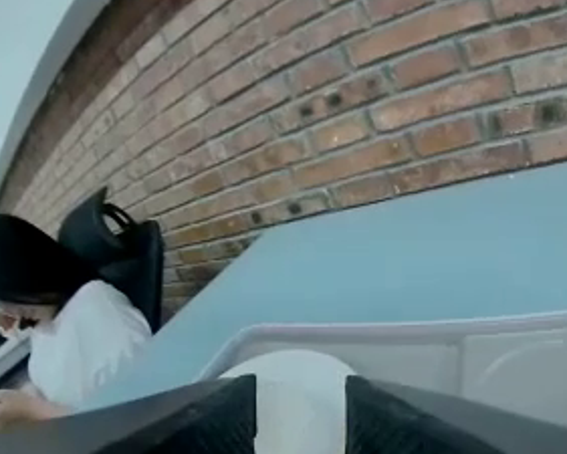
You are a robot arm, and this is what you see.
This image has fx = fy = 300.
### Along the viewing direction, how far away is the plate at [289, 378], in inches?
9.1 in.

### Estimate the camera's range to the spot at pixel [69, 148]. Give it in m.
1.004 m.

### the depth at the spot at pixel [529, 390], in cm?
12.8 cm.

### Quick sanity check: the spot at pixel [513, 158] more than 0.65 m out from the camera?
Nope.

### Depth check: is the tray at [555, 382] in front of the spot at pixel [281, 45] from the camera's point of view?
Yep.

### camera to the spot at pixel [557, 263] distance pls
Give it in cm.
22.2 cm.

